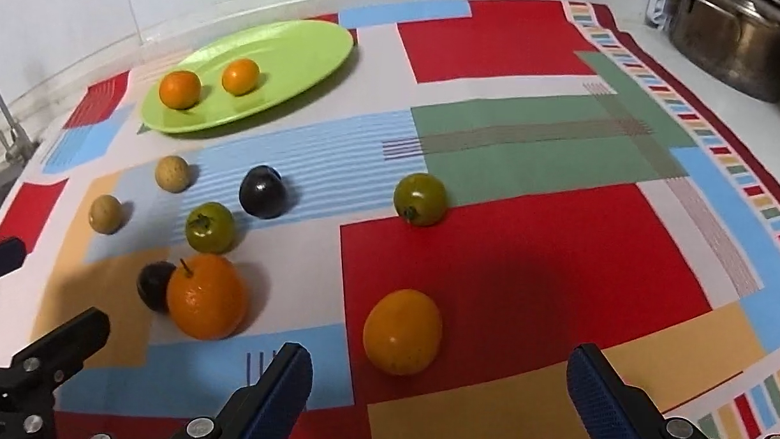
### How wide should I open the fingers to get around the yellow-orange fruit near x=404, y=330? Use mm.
around 31 mm

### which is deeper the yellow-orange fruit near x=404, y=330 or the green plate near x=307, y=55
the green plate

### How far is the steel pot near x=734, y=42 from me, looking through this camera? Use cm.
around 32 cm

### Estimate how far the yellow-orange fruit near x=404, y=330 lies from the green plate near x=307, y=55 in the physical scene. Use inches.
around 12 in

